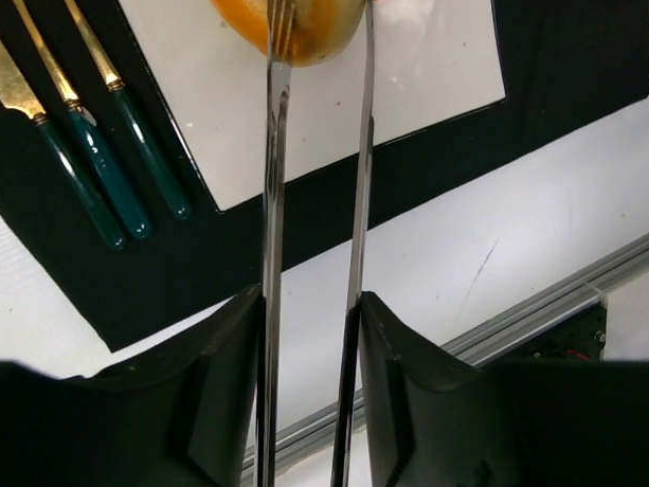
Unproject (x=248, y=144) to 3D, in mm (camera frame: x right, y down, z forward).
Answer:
(-46, -60, 252)

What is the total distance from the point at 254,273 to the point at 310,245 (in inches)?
1.79

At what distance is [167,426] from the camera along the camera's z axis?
0.202ft

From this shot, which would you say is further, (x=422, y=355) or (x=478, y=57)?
(x=478, y=57)

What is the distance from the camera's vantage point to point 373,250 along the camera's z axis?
1.103ft

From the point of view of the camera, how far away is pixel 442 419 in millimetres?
46

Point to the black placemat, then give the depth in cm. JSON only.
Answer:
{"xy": [559, 55], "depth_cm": 30.6}

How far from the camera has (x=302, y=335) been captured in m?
0.349

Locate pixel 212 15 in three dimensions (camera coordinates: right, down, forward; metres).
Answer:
(-0.060, -0.122, 0.222)

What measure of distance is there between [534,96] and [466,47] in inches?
3.14

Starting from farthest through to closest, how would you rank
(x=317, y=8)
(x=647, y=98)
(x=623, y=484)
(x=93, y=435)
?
1. (x=647, y=98)
2. (x=317, y=8)
3. (x=93, y=435)
4. (x=623, y=484)

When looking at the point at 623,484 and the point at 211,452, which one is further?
the point at 211,452

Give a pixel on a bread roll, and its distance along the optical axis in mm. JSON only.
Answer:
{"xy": [310, 39], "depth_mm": 200}

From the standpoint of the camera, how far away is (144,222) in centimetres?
25.5

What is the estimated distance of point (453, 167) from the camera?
31.7cm

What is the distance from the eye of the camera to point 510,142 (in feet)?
1.059

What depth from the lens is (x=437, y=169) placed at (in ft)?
1.025

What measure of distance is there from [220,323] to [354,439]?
0.364m

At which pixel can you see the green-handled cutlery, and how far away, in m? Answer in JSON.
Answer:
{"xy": [104, 172], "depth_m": 0.237}

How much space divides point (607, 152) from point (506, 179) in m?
0.110
